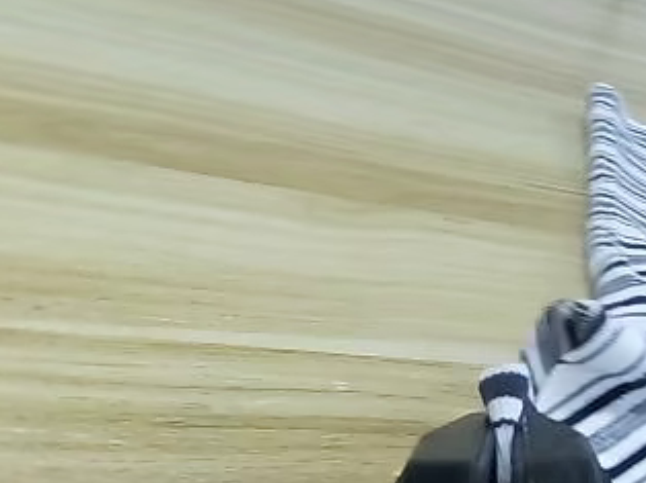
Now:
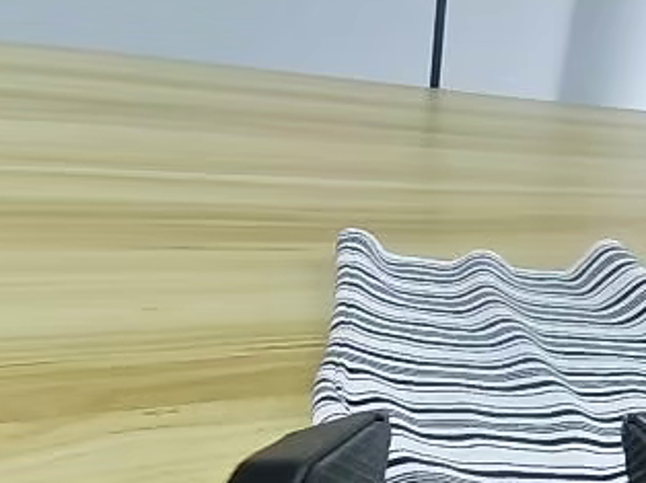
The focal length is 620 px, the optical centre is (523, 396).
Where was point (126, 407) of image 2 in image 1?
[430, 209]
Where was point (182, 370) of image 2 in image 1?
[469, 187]
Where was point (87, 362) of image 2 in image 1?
[388, 160]
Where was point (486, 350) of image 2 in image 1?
out of view
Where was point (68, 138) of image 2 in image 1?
out of view
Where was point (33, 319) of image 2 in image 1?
[334, 110]
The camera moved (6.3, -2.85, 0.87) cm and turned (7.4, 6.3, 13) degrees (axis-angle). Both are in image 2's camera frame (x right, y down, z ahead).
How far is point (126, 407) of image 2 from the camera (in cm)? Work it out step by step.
Match in image 1: (430, 209)
Lens distortion: small
With the camera's turn undone = (430, 209) rotated by (-7.4, -6.3, -13) degrees = (332, 322)
Disparity in x = 332 - 126 = 206 px
Pixels from centre = 332 - 523 = -191 px
Depth = (focal length * move right - pixels from centre * move ahead) / disparity = (620 * 6.3 - (-191) * 0.87) / 206 = (3906 - (-166.17)) / 206 = 4072.17 / 206 = 19.8 cm
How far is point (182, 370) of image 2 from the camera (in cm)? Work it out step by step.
Match in image 1: (469, 187)
Lens distortion: small
With the camera's turn undone = (469, 187) rotated by (-7.4, -6.3, -13) degrees = (366, 294)
Disparity in x = 366 - 182 = 184 px
Pixels from centre = 366 - 523 = -157 px
Depth = (focal length * move right - pixels from centre * move ahead) / disparity = (620 * 6.3 - (-157) * 0.87) / 184 = (3906 - (-136.59)) / 184 = 4042.59 / 184 = 22.0 cm
